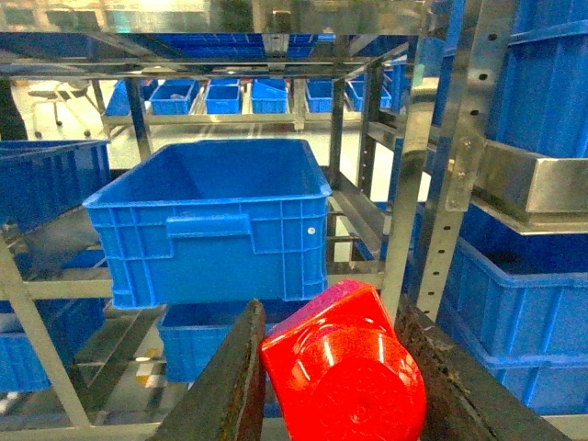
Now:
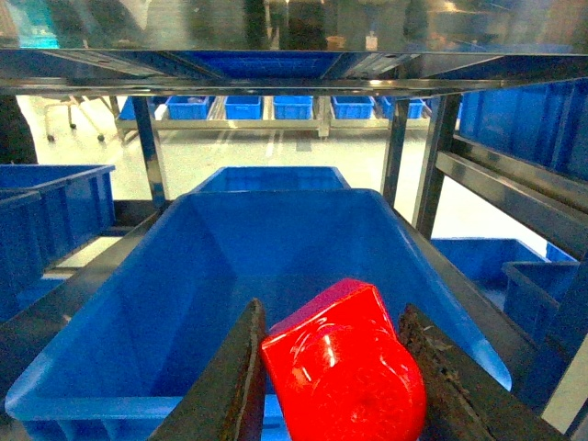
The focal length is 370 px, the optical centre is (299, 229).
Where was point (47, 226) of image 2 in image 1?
[61, 179]
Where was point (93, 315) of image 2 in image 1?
[117, 184]
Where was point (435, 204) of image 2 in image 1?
[370, 165]
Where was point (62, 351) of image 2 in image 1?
[103, 193]
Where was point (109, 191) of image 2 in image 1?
[107, 161]
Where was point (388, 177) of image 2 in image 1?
[334, 145]
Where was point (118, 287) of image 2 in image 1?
[129, 177]
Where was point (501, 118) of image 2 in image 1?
hidden
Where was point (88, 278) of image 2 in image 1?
hidden
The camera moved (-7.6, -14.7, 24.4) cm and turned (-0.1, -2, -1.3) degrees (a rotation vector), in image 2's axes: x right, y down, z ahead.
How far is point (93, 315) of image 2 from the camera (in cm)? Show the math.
Match in image 1: (117, 184)
Lens distortion: small
With the camera's turn undone = (117, 184) rotated by (0.1, 2, 1.3) degrees = (134, 180)
Shift in y = 180 - 315 = -135 px
Pixels from centre = 180 - 229 = -49 px
Depth = (focal length * move down - pixels from centre * move ahead) / shift = (370 * (-14.7) - (-49) * 24.4) / (-135) = (-5439 - (-1195.6)) / (-135) = -4243.4 / (-135) = 31.4 cm
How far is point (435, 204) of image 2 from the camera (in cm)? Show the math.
Match in image 1: (370, 165)
Lens distortion: small
With the camera's turn undone = (370, 165) rotated by (0.1, 2, 1.3) degrees = (385, 166)
Shift in x = 385 - 435 = -50 px
Pixels from centre = 385 - 299 = 86 px
Depth = (focal length * move right - pixels from centre * move ahead) / shift = (370 * (-7.6) - 86 * 24.4) / (-50) = (-2812 - 2098.4) / (-50) = -4910.4 / (-50) = 98.2 cm
